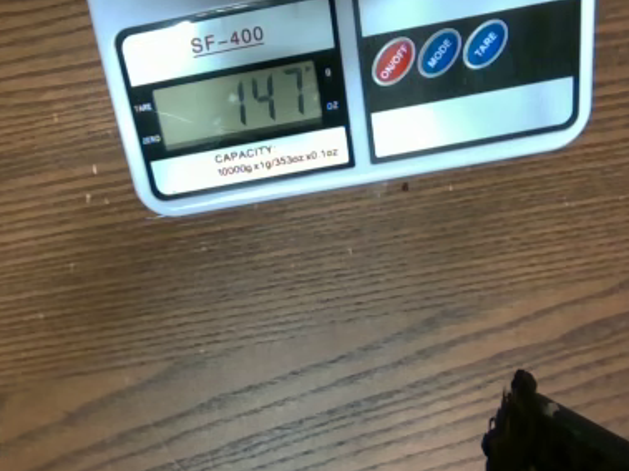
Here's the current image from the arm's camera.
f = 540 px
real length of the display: 52 millimetres
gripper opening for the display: 18 millimetres
